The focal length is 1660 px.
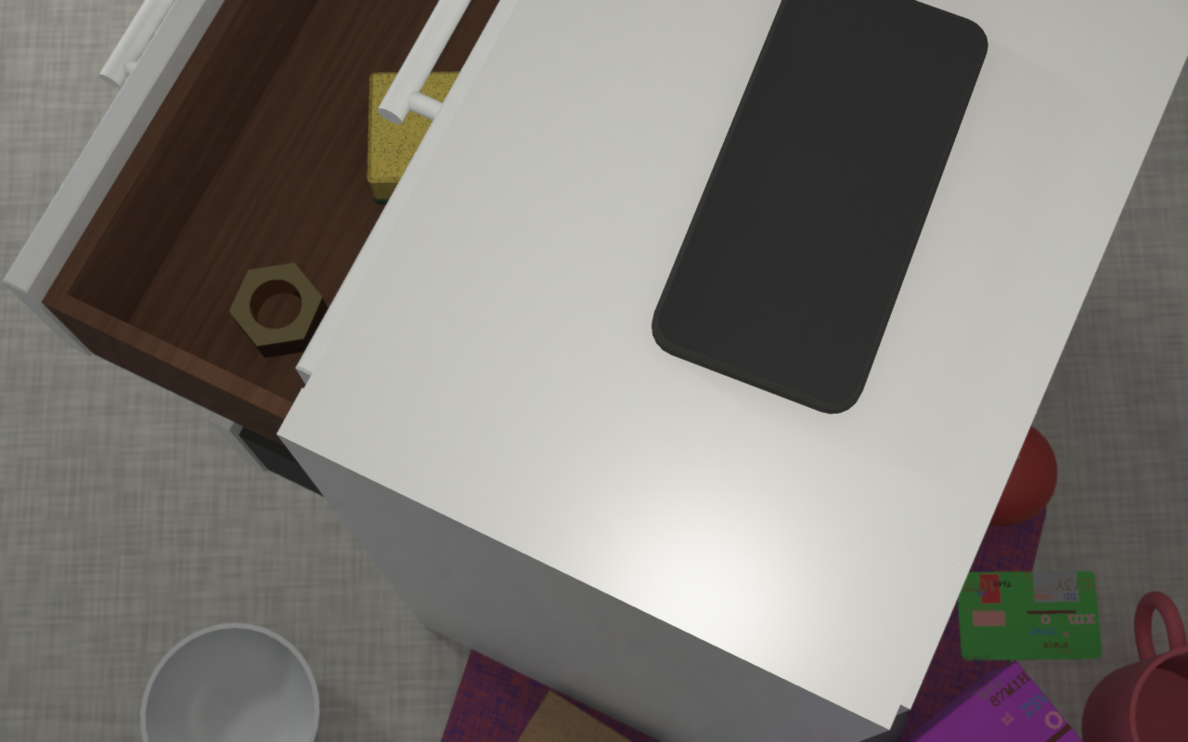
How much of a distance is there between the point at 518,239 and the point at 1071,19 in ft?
0.702

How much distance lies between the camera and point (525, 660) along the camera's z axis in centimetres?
91.3

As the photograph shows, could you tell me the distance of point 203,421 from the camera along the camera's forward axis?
105.5 cm

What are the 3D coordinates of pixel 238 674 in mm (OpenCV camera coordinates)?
(-216, 185, 1007)

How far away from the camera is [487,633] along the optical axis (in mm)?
869

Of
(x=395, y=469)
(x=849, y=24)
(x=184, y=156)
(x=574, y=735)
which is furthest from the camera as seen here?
(x=574, y=735)

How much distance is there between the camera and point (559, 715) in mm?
960

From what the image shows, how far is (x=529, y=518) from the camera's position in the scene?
54.2 centimetres

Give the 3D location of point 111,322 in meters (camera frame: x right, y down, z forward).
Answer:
(-0.210, -0.021, 0.723)

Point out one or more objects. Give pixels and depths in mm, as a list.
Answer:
- card (1029, 616): 1020 mm
- mug (1156, 692): 1006 mm

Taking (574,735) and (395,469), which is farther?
(574,735)

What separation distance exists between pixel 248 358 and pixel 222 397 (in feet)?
0.211

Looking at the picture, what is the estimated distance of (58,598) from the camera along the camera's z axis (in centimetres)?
102.4

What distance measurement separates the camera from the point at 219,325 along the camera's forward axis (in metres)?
0.804

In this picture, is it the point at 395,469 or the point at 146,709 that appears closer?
the point at 395,469

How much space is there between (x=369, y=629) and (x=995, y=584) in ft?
1.270

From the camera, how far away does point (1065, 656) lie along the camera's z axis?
1014mm

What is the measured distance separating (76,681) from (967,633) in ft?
1.789
